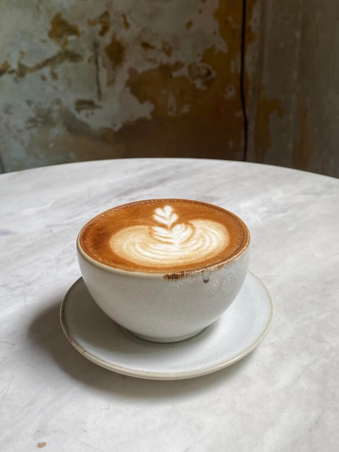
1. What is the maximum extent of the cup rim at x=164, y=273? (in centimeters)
10.4 centimeters
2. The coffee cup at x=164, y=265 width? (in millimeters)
107 millimeters
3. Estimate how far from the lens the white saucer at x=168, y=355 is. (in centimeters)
42.9 centimeters
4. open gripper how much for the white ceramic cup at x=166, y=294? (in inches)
3.6 inches
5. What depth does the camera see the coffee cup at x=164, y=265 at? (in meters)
0.423 meters
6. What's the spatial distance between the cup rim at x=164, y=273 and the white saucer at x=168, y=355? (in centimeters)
5.9 centimeters
